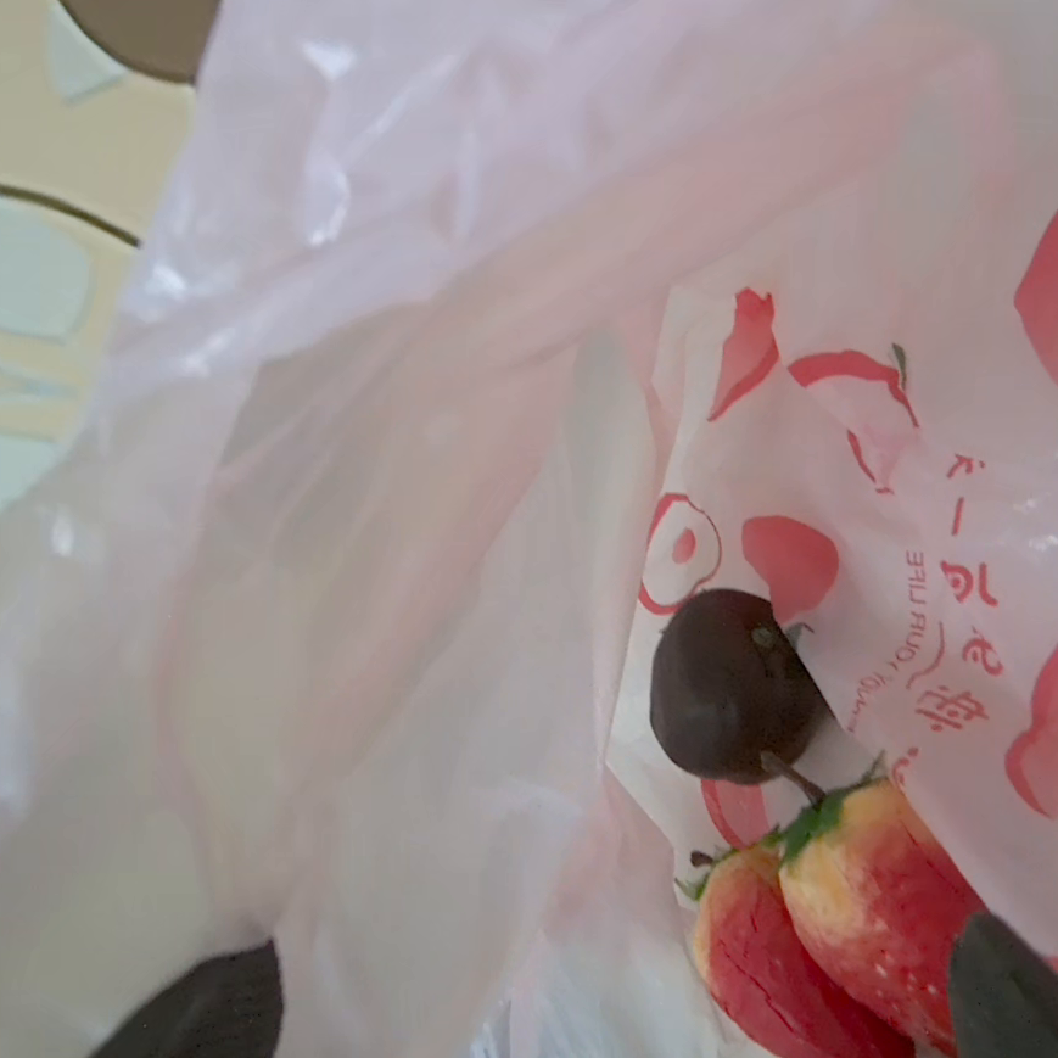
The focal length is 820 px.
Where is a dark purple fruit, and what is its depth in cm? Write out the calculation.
Pixel: (735, 698)
Endpoints: (654, 731), (794, 651)
Apparent size = √((794 − 654)² + (731 − 651)²) = 161 px
Real size ≈ 5.5 cm
Depth = focal length × real size ÷ apparent size = 820 × 5.5 ÷ 161 = 28.0 cm
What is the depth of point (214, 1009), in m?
0.08
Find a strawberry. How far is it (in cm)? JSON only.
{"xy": [784, 1002], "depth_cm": 24.0}
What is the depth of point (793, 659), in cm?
28.1
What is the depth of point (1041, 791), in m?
0.20
